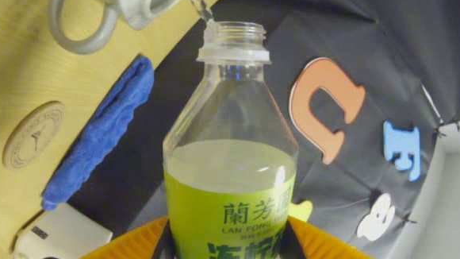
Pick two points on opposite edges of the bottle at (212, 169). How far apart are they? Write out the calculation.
Real size ~ 5.5 cm
Opposite edges: (164, 169), (295, 169)
Size in pixels = 295 - 164 = 131 px
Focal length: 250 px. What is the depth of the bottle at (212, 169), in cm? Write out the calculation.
Depth = focal length * real size / size in pixels = 250 * 5.5 / 131 = 10.5 cm
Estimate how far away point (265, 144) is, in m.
0.100
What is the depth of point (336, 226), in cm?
81.6
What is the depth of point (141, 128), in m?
0.595
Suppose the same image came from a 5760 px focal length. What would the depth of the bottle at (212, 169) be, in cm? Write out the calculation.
Depth = focal length * real size / size in pixels = 5760 * 5.5 / 131 = 241.8 cm
